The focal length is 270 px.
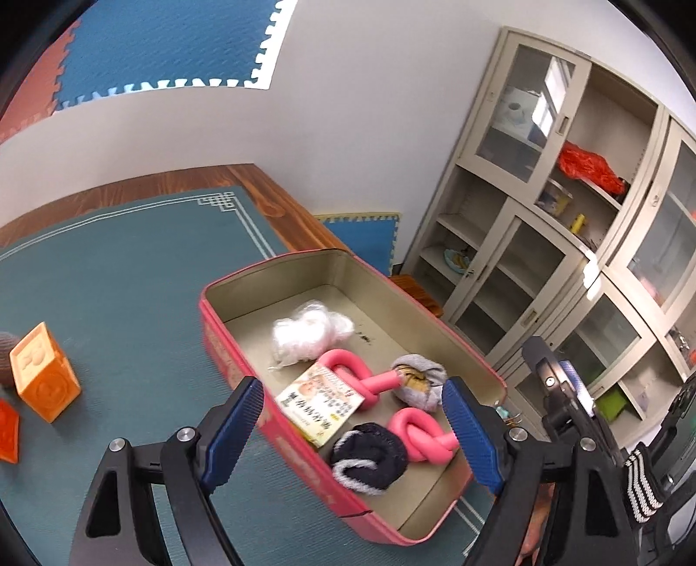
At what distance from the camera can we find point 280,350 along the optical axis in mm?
221

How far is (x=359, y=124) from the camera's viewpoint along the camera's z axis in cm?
73.7

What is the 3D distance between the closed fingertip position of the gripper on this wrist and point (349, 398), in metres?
0.057

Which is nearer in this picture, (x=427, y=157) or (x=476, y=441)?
(x=476, y=441)

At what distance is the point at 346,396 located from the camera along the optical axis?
0.591ft

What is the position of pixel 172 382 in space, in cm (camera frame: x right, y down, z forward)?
(-15.5, 6.6, 18.6)

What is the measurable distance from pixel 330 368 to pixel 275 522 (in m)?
0.135

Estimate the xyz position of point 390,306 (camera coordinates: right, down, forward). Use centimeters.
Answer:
(4.2, 0.0, 28.9)

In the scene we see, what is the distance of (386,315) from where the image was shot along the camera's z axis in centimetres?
29.7

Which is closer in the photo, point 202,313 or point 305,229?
point 202,313

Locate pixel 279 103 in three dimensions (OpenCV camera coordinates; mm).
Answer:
(-197, -546, 549)

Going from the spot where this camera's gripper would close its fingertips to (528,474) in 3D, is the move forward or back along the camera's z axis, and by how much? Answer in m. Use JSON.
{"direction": "back", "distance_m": 0.080}

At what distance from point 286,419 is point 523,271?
4.763 feet

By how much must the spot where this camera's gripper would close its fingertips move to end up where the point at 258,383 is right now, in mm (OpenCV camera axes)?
(-40, -2, -23)

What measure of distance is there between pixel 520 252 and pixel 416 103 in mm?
987

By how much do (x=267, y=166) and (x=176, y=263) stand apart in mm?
527

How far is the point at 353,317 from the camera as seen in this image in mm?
306

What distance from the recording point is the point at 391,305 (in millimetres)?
289

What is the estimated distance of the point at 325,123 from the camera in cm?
67.4

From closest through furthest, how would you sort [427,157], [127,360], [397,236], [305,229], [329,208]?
[127,360], [305,229], [329,208], [427,157], [397,236]

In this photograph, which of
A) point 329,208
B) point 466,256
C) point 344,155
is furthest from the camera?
point 466,256

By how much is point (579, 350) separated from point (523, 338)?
412mm

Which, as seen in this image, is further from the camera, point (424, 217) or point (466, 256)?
point (466, 256)

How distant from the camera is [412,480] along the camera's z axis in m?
0.185

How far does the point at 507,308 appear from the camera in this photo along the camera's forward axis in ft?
4.425

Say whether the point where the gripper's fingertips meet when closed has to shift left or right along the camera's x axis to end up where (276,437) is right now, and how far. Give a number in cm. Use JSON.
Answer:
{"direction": "left", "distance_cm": 5.2}

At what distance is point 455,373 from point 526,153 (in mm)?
1187
